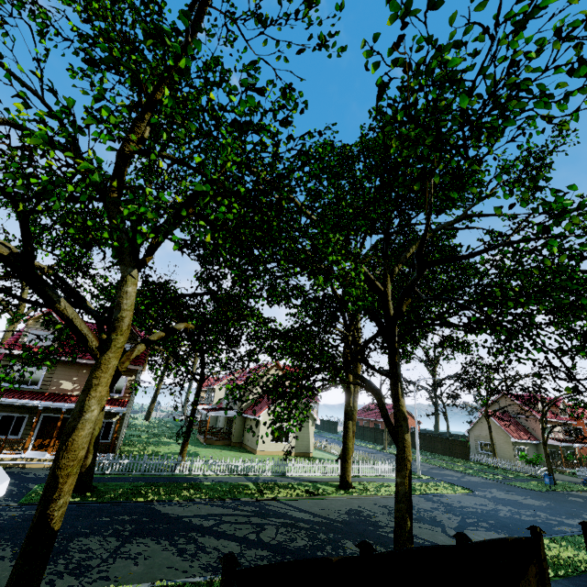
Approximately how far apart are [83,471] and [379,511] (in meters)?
15.1

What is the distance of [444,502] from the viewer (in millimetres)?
18922

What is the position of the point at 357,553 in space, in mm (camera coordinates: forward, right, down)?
(10898, 2367, 9655)

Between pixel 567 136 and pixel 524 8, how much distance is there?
45.5 feet

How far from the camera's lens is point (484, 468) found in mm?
34406

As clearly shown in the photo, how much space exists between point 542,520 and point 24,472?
29239 mm

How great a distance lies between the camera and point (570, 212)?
4.81 m

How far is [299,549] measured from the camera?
1070cm

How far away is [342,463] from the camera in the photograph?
20062 millimetres

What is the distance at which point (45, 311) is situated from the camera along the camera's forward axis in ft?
67.9

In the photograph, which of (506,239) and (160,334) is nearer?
(506,239)

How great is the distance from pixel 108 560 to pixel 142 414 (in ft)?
184

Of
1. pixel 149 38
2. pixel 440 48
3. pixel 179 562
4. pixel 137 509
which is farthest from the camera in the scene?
pixel 137 509

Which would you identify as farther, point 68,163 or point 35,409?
point 35,409

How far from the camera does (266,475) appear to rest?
20.6 m

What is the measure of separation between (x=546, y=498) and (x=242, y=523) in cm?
2494

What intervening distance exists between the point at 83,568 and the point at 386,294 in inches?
525

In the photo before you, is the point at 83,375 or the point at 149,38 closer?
the point at 149,38

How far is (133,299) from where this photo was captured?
305 inches

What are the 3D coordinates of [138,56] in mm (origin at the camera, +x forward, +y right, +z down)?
(8391, -4418, -6778)

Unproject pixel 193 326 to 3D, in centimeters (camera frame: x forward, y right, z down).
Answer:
(1162, -394, 129)

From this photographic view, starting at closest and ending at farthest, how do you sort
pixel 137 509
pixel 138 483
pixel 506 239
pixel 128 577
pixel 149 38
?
1. pixel 149 38
2. pixel 506 239
3. pixel 128 577
4. pixel 137 509
5. pixel 138 483

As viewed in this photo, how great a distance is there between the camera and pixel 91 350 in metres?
7.05
